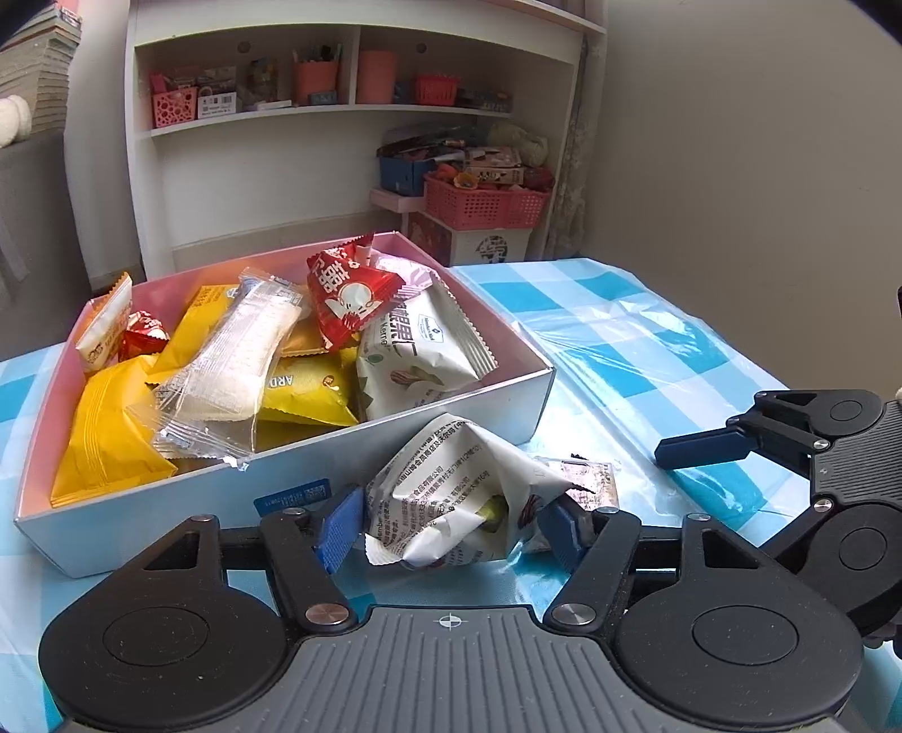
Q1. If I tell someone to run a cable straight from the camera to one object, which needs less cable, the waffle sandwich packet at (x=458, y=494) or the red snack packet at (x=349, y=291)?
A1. The waffle sandwich packet.

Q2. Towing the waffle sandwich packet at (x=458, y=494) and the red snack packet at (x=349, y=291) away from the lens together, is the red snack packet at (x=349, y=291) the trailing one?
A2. No.

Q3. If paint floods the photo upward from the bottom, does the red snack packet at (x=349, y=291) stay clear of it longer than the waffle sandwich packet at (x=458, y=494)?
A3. Yes.

